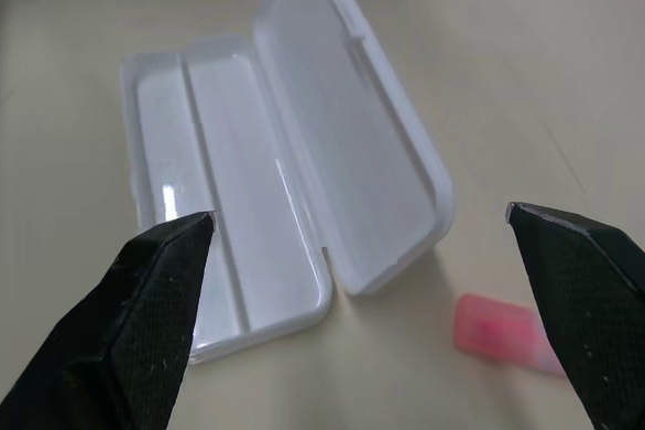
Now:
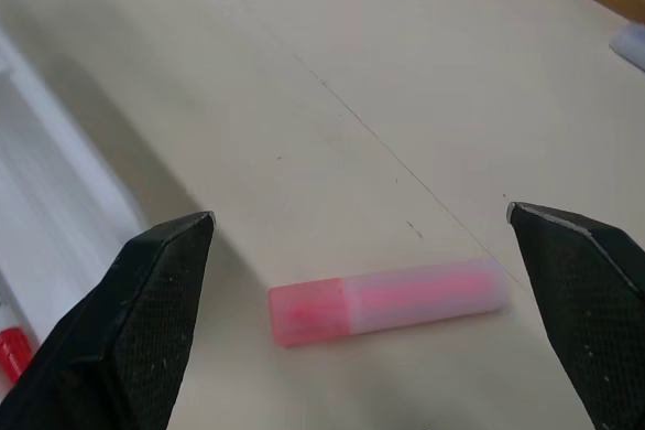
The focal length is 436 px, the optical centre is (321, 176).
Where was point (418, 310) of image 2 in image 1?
hidden
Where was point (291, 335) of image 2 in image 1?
[472, 342]
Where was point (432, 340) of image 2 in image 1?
hidden
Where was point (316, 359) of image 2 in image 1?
[485, 373]
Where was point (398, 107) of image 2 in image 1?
[612, 171]
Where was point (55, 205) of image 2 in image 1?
[291, 147]
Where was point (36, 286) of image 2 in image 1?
[262, 209]
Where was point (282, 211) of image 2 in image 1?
[480, 227]
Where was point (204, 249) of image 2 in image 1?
on the gripper
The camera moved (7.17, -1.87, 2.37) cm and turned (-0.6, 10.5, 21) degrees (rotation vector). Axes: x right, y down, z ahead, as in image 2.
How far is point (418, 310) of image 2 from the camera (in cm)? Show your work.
Same point in image 1: hidden, so can't triangulate
Depth by eye: about 20.6 cm
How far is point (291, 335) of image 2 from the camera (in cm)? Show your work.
Same point in image 1: (472, 342)
Lens distortion: small
With the camera's turn undone = (472, 342) rotated by (0.6, -10.5, -21) degrees = (433, 281)
Disparity in x = 433 - 291 = 142 px
Pixels from centre = 433 - 321 = 112 px
Depth = (focal length * move right - pixels from centre * move ahead) / disparity = (436 * 7.17 - 112 * 2.37) / 142 = (3126.12 - 265.44) / 142 = 2860.68 / 142 = 20.1 cm
